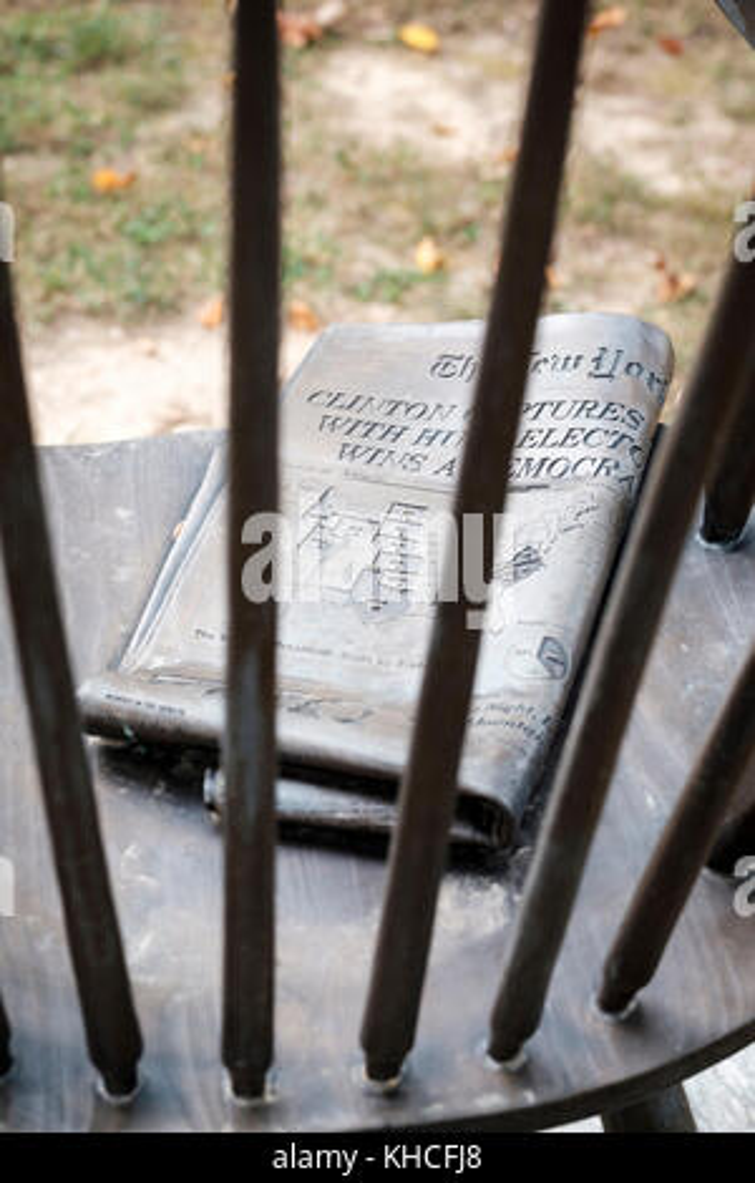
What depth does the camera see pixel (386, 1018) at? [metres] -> ~0.800 m
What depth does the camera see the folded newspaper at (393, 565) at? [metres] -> ~1.032 m
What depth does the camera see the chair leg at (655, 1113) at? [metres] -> ~1.024 m
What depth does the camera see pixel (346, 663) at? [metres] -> ~0.975 m
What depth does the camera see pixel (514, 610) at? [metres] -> ~0.981 m
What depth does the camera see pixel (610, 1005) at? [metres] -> ~0.861 m
